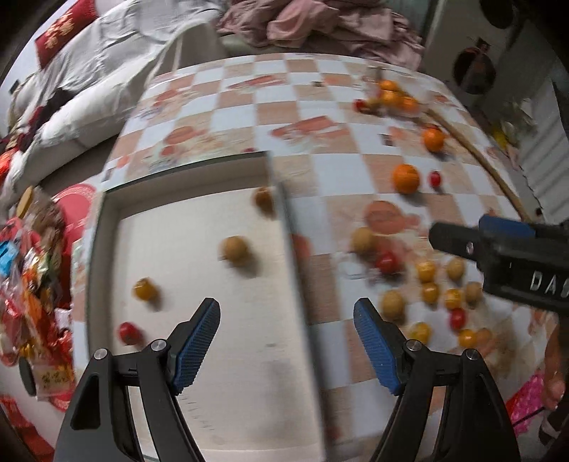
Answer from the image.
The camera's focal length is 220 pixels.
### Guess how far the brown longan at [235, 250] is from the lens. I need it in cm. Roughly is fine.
Around 18 centimeters.

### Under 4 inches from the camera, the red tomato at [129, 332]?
No.

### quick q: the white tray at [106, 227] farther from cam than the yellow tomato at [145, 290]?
Yes.

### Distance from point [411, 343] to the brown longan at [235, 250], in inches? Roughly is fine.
Around 6 inches.

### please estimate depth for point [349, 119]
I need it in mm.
Around 281 millimeters.

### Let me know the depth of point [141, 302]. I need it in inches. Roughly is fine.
Around 7 inches.

